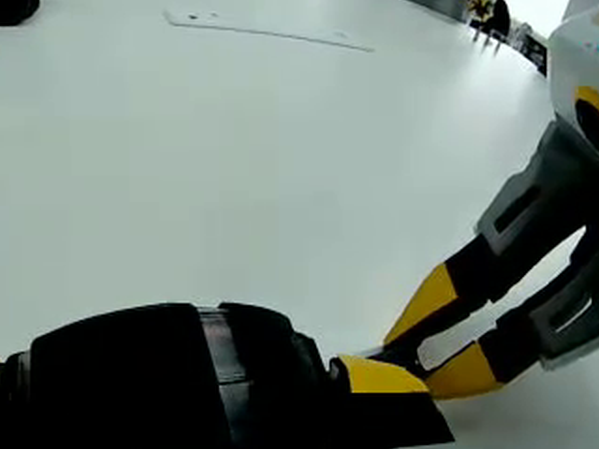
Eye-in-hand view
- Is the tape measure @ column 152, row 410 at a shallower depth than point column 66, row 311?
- Yes.
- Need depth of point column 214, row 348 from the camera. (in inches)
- Depth: 2.9 in.
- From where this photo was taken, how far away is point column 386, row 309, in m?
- That's 0.222 m.
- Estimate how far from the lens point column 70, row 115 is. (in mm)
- About 228 mm from the camera.
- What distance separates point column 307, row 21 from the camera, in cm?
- Maybe 55.6 cm.
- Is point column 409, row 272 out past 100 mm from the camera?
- Yes.
